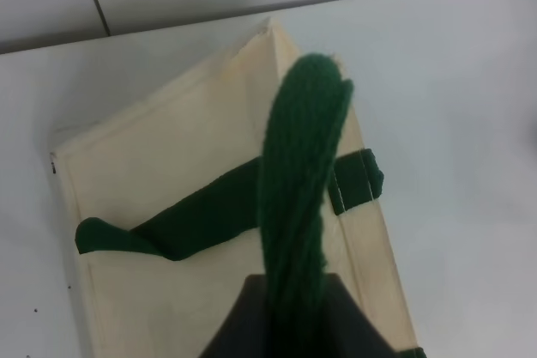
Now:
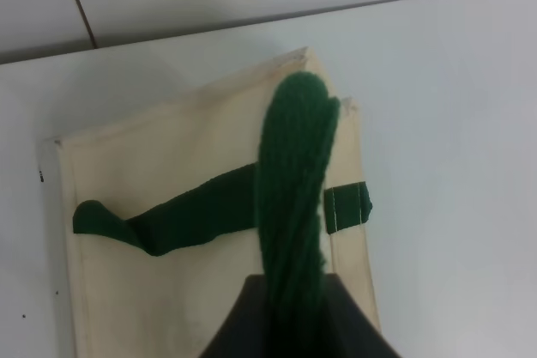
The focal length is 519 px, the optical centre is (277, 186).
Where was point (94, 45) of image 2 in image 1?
[108, 33]
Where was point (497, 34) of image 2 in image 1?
[526, 22]
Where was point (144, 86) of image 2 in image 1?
[158, 75]
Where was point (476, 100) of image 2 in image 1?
[504, 91]
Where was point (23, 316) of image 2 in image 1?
[35, 310]
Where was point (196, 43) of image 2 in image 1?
[212, 31]
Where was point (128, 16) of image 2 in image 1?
[142, 3]
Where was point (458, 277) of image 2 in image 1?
[482, 276]
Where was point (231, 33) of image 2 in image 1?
[248, 21]
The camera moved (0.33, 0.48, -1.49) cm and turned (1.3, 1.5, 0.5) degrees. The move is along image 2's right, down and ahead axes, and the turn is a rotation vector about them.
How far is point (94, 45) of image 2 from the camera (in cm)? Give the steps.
Match in image 1: (108, 33)
Lens distortion: small
Corrected for the turn = (108, 33) rotated by (-1.3, -1.5, -0.5) degrees = (93, 46)
Shift in x = 93 - 94 = -1 px, too small to triangulate
Estimated depth ≈ 48.3 cm
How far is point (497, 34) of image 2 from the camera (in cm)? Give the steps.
Match in image 1: (526, 22)
Lens distortion: small
Corrected for the turn = (526, 22) rotated by (-1.3, -1.5, -0.5) degrees = (507, 35)
Shift in x = 507 - 497 = 10 px
Pixels from centre = 507 - 277 = 230 px
Depth = (focal length · move right - pixels from centre · move ahead) / shift = (519 · 0.33 - 230 · (-1.49)) / 10 = (171.27 - (-342.7)) / 10 = 513.97 / 10 = 51.4 cm
